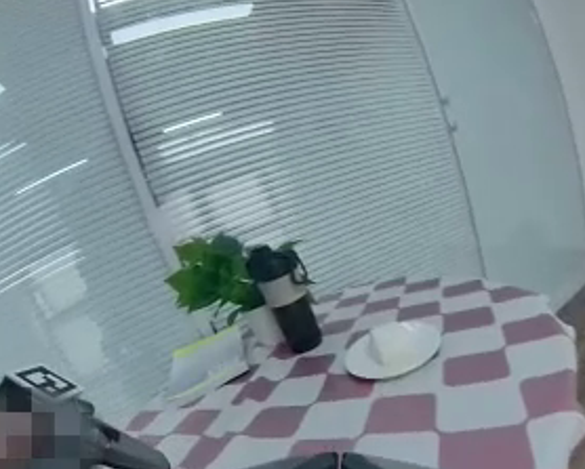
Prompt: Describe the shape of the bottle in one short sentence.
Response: The bottle is tall and roughly cylindrical.

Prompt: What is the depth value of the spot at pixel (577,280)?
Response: 147.1 centimeters

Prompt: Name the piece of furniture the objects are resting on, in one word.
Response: Table

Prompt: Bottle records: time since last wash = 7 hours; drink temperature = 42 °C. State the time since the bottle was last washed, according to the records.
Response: 7 hours

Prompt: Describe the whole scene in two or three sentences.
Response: A table with a checkered dark pink and white cloth holds a black bottle with a light band, a green potted plant, a white plate with a white item on it, and a pale item with a yellow-green edge. Behind it are glass panels with horizontal blinds that reflect the ceiling lights. Parts of a gripper show along the bottom edge of the view.

